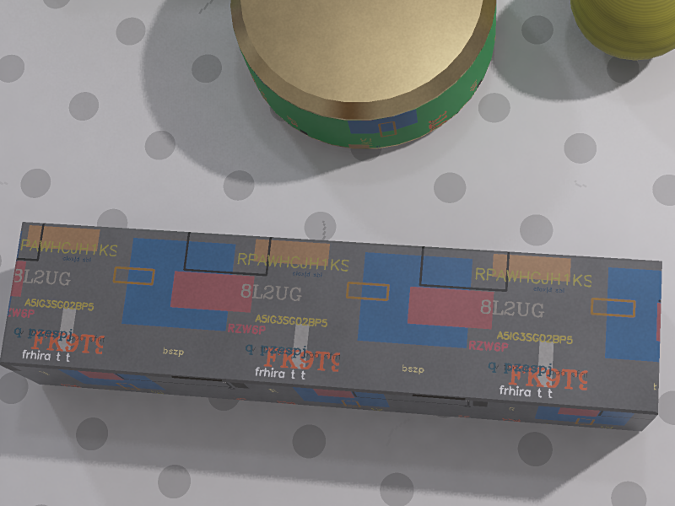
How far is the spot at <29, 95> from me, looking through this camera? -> 43.9 cm
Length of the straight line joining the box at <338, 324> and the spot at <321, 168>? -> 7.3 cm
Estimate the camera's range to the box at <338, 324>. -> 36.7 cm
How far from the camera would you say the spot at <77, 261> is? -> 38.0 cm
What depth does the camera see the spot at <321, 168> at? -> 42.0 cm
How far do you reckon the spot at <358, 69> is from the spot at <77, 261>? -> 10.4 cm
